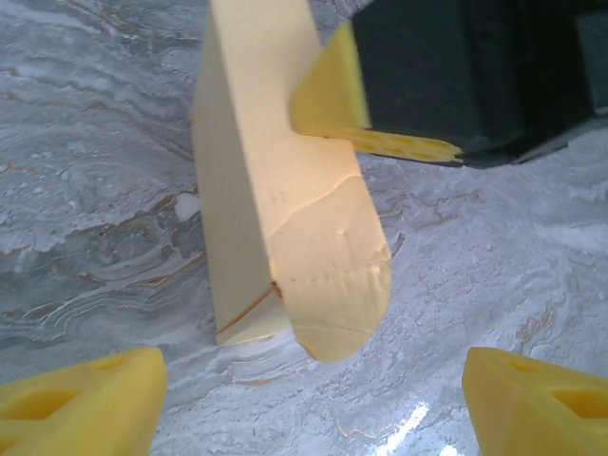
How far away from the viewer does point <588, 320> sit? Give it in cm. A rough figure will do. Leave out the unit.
31
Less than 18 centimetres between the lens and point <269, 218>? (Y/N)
Y.
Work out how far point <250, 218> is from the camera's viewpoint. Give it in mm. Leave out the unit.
137
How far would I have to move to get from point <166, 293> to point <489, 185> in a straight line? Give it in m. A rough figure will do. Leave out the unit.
0.29
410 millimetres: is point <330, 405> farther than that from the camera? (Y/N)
N.
